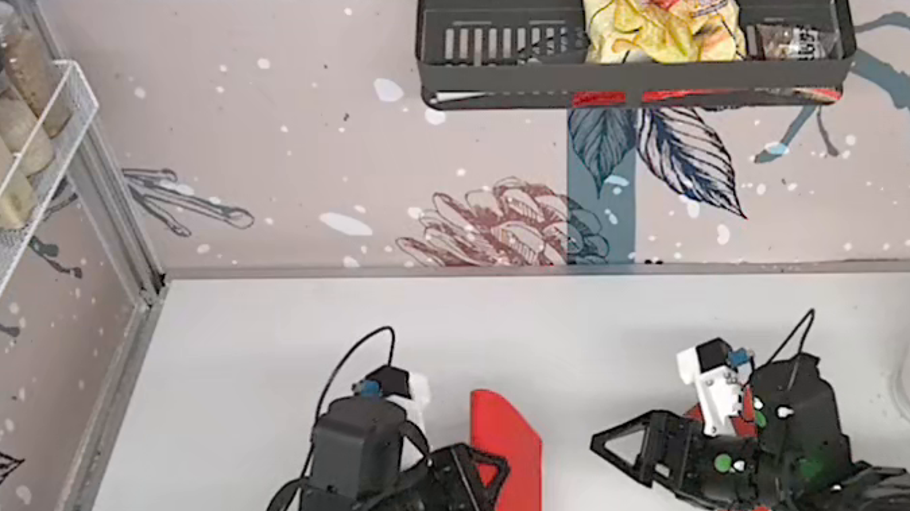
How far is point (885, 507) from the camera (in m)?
0.686
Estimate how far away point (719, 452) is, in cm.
84.2
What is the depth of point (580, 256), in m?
1.278
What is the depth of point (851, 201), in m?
1.220
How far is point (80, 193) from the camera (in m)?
1.137
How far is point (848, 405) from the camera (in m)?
1.106
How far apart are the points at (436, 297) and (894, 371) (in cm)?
57.3
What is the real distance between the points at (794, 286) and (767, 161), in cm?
18.7
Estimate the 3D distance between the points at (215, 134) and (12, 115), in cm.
28.5
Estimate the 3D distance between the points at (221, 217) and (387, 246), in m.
0.206
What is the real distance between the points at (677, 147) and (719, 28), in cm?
28.5
